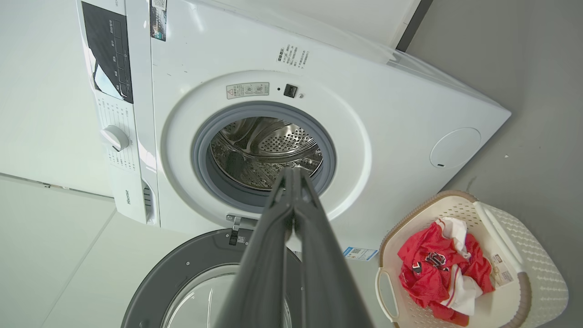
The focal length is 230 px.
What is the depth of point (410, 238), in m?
0.510
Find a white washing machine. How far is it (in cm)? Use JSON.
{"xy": [243, 91], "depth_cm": 43.4}
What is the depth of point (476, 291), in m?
0.432
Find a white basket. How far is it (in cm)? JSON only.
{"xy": [525, 303], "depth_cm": 27.1}
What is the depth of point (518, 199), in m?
0.434
